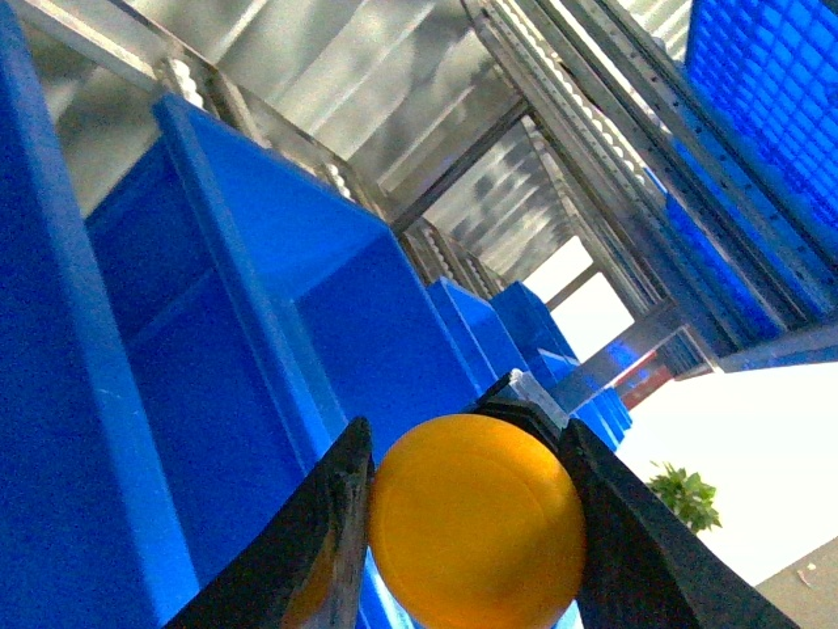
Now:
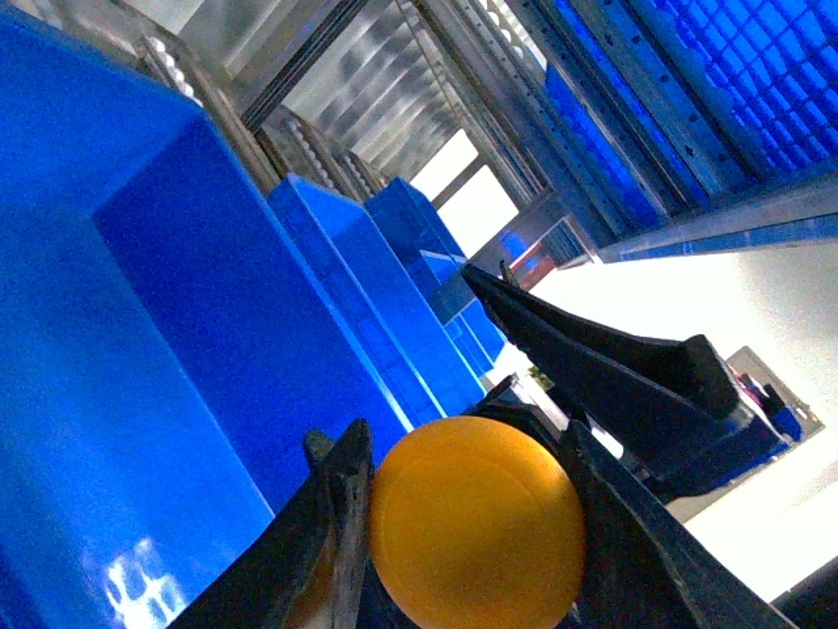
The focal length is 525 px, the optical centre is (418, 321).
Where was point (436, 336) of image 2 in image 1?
hidden
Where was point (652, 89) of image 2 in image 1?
[764, 224]
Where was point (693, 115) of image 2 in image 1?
[802, 247]
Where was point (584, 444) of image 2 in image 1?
on the gripper
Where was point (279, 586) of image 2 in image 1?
on the gripper
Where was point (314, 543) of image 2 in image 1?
on the gripper
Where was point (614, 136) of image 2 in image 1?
[732, 257]
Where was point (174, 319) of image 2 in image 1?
[348, 386]
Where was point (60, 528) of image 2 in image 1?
hidden
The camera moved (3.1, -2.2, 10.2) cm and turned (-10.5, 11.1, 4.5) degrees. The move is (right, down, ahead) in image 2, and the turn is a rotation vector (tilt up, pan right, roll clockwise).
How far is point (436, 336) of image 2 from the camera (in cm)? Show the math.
Match in image 1: hidden, so can't triangulate
Depth by eye ≈ 88.6 cm
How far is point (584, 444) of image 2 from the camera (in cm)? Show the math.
Match in image 1: it moves with the camera, so can't triangulate
Depth by eye ≈ 8.8 cm
